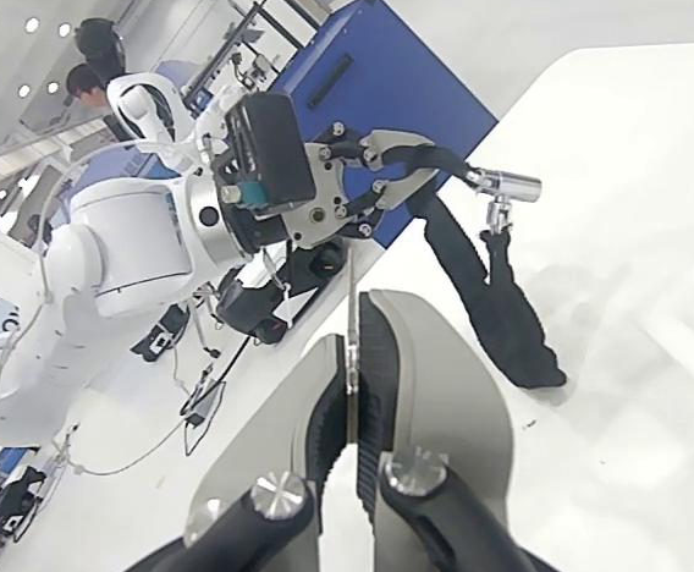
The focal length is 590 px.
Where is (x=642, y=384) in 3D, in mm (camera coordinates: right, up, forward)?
(209, -67, 406)

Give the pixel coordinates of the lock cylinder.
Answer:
(506,188)

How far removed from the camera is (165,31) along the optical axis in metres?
6.109

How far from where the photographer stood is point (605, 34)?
2181mm

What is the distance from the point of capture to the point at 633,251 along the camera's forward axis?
19.43 inches

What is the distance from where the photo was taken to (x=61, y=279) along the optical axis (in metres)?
0.446

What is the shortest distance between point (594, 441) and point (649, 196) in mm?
238

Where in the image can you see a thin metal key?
[351, 368]

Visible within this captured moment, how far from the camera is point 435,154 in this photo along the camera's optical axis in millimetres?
437

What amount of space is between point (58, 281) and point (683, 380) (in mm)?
453

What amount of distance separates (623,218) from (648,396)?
0.633ft

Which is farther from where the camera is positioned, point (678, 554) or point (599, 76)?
point (599, 76)

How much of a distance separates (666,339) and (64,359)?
448 mm

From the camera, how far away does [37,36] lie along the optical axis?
5972 mm

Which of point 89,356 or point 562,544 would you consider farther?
point 89,356

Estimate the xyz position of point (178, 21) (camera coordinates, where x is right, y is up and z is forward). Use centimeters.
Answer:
(-166.0, 273.0, 612.6)

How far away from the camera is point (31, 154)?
592.6cm

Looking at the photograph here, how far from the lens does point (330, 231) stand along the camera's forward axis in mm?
438

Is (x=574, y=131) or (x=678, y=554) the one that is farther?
(x=574, y=131)
